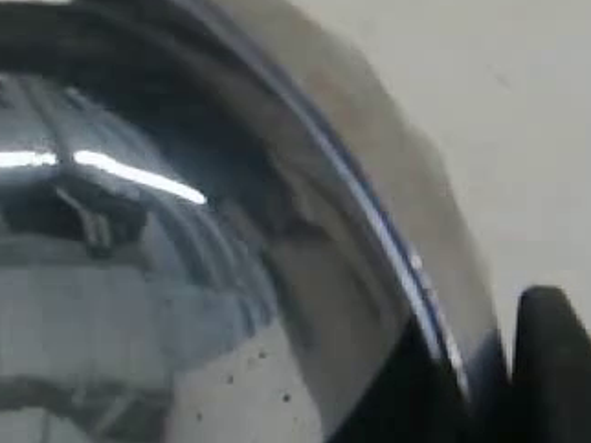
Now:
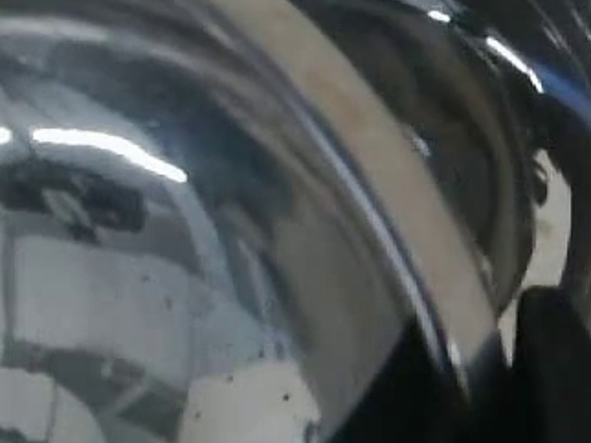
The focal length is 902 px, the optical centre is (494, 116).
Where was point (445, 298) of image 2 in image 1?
moved
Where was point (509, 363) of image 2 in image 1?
on the gripper
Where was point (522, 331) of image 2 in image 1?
on the gripper
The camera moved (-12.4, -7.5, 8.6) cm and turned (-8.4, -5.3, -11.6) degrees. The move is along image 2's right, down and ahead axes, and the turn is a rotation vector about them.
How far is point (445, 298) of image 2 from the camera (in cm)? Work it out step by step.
In image 1: it moved, so can't triangulate
Estimated depth: about 10.0 cm
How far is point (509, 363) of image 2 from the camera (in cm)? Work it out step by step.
In image 1: it moves with the camera, so can't triangulate
Estimated depth: about 9.8 cm
